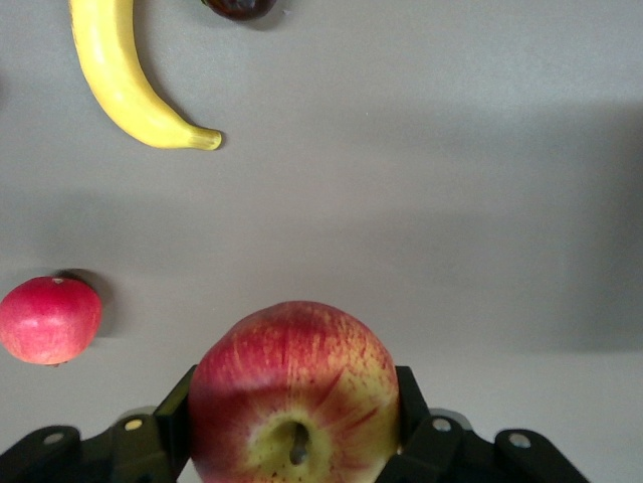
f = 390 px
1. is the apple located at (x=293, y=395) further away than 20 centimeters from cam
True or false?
false
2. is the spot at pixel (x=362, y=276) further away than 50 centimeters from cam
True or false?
false
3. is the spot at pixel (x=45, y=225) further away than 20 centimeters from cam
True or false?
true
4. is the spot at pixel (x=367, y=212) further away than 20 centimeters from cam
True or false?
true
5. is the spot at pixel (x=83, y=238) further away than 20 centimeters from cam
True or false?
true
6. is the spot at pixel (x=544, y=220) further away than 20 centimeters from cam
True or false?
true
